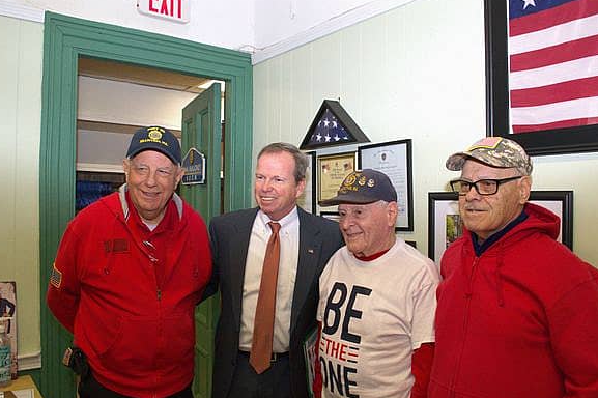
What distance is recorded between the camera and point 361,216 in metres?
1.71

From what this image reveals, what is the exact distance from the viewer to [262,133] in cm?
316

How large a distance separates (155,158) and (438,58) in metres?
1.14

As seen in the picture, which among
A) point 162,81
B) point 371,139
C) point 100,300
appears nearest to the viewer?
point 100,300

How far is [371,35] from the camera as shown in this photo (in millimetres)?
2366

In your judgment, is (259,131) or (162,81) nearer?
(259,131)

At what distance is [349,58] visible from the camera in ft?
8.17

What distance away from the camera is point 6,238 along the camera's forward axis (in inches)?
99.6

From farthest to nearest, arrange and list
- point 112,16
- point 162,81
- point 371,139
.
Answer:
point 162,81, point 112,16, point 371,139

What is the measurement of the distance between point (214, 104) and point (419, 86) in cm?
141

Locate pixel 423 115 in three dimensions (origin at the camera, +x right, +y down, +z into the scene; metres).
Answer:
(0.50, -0.34, 2.10)

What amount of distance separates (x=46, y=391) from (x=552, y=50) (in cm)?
268

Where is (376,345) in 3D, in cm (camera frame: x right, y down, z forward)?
(24, 45, 160)

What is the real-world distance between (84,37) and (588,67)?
2366 millimetres

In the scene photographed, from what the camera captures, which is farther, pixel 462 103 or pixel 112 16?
pixel 112 16

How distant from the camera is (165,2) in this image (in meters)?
3.01

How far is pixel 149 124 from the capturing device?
5.25 meters

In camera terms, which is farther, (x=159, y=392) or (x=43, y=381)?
(x=43, y=381)

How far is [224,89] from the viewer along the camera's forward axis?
11.0 ft

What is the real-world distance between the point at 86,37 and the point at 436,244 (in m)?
2.08

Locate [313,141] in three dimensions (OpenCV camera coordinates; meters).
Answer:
(0.07, -0.29, 2.62)

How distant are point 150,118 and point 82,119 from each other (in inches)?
24.7

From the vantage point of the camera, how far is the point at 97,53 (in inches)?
110
